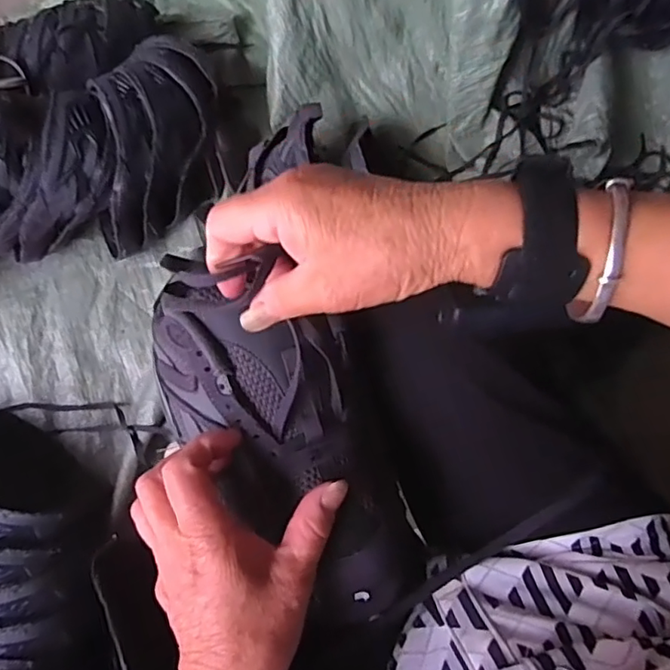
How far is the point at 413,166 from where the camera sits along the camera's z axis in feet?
2.75

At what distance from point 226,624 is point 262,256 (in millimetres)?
182

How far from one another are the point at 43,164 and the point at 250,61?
39.4cm

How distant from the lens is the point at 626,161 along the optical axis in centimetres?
86.0

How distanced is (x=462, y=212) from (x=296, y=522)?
183 mm

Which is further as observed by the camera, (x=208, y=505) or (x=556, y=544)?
(x=556, y=544)

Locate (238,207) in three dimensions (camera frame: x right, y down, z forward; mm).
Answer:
(-45, -60, 266)

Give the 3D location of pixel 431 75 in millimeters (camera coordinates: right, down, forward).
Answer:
(150, -406, 889)

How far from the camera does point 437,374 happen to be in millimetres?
373

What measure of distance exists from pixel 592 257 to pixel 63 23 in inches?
31.05

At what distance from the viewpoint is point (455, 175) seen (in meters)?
0.85

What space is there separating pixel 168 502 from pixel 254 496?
62mm

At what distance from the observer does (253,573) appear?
0.940ft

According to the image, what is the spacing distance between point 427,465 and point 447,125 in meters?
0.65

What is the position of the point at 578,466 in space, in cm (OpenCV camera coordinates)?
(15.8, 8.6, 37.1)

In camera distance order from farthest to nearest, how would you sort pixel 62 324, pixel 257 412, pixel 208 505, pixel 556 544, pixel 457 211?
pixel 62 324 → pixel 556 544 → pixel 257 412 → pixel 208 505 → pixel 457 211

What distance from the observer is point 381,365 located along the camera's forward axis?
38.1 centimetres

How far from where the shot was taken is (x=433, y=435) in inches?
15.25

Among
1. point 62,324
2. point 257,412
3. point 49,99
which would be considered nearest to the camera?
point 257,412

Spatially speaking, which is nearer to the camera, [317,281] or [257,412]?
[317,281]

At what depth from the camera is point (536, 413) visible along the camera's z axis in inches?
14.38

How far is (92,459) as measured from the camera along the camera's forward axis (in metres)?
0.76

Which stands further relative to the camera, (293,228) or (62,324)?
(62,324)
